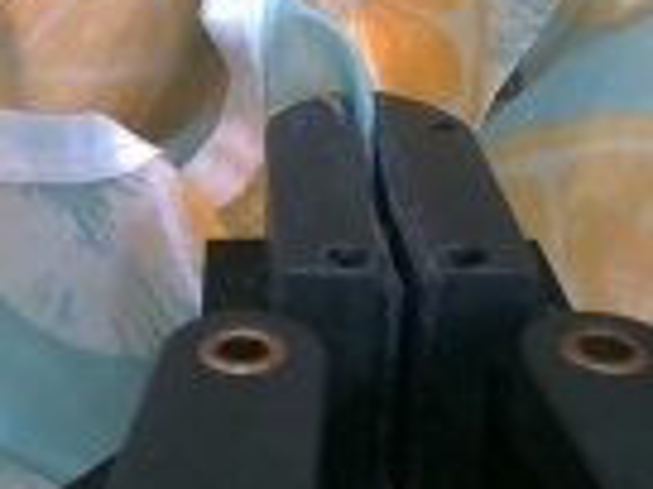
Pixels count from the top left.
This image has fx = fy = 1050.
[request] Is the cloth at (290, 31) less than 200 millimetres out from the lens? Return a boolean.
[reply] true
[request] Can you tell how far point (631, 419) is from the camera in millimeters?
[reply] 66
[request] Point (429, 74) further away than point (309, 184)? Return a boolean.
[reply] true
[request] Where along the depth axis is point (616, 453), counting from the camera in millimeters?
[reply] 63
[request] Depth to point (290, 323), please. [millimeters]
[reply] 74
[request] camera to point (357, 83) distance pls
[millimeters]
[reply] 107
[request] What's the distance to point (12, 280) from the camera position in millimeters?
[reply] 99
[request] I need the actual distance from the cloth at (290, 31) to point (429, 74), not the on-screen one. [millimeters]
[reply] 19
